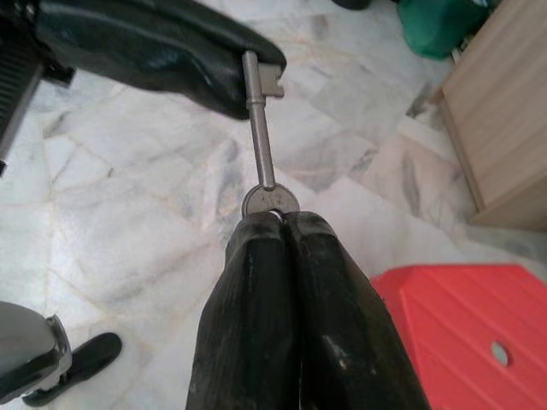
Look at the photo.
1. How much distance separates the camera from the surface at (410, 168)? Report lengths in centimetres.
The depth is 118.3 centimetres.
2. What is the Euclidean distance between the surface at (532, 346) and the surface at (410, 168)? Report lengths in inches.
Just about 30.3 inches.
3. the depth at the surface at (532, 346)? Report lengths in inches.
19.3 inches.
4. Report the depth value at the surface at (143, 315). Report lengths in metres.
It's about 0.816 metres away.
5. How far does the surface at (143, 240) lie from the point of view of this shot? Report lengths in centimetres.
Somewhere near 90.5 centimetres.
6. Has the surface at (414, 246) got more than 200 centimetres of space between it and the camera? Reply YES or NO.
NO.
